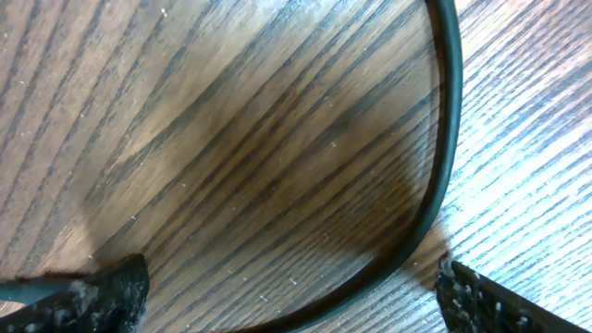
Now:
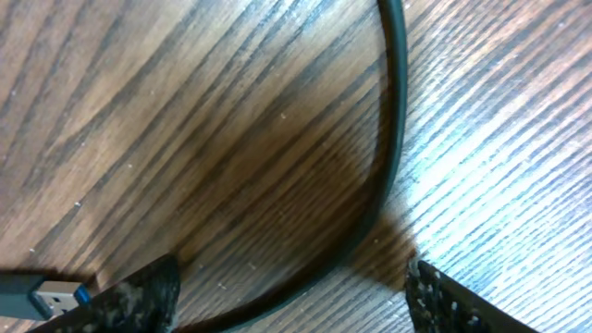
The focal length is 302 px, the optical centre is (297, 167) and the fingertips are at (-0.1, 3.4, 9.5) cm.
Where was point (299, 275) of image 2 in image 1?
[339, 291]
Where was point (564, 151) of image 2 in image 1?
out of view
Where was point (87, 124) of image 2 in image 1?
[146, 145]
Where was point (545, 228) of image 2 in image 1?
[587, 260]
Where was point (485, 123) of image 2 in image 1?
[534, 157]
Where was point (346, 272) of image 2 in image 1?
[384, 291]
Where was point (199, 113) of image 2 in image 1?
[253, 139]
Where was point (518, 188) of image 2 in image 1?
[563, 220]
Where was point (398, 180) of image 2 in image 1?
[441, 208]
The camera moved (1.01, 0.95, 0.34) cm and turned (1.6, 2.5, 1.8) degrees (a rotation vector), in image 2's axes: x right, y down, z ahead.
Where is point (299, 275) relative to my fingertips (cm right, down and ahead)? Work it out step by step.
Match in image 1: (339, 291)
Lens distortion: small
Without the rotation = (339, 291) rotated by (-1.6, -2.5, -1.8) degrees = (330, 299)
Shift in x = 330 - 299 = 31 px
Pixels from centre = 330 - 297 = 33 px
Depth = (focal length · move right - pixels from centre · move ahead) / shift = (302 · 1.01 - 33 · 0.34) / 31 = (305.02 - 11.22) / 31 = 293.8 / 31 = 9.5 cm
Right of the camera = (x - centre x) · depth / focal length = (299 - 297) · 9.5 / 302 = 0.1 cm
Down from the camera = (y - centre y) · depth / focal length = (275 - 167) · 9.5 / 302 = 3.4 cm
Offset = (right, down, depth) - fingertips = (0.1, 3.4, 9.5) - (-0.1, 3.4, 9.5) = (0.2, 0.0, 0.0) cm
Would the fingertips close on that exact spot? yes
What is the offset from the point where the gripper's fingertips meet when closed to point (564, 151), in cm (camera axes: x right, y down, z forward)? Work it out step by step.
Match in image 1: out of view, so can't triangulate
Depth ≈ 8.3 cm
Right of the camera = (x - centre x) · depth / focal length = (564 - 297) · 8.3 / 302 = 7.3 cm
Down from the camera = (y - centre y) · depth / focal length = (151 - 167) · 8.3 / 302 = -0.4 cm
Offset = (right, down, depth) - fingertips = (7.3, -0.4, 8.3) - (-0.1, 3.4, 9.5) = (7.4, -3.8, -1.2) cm
Would the fingertips close on that exact spot? no
